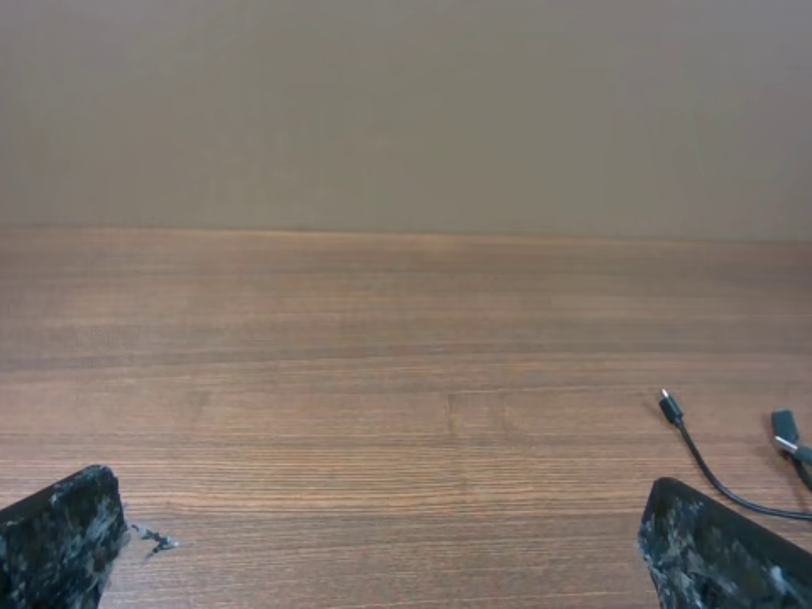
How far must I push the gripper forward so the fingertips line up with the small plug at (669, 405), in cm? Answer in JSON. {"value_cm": 24}
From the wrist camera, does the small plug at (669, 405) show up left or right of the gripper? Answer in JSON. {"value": "right"}
